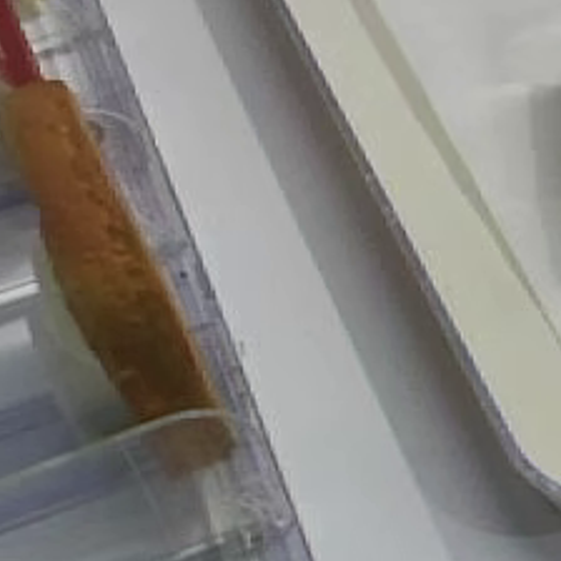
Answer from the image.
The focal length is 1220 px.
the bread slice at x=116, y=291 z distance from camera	9.9 inches
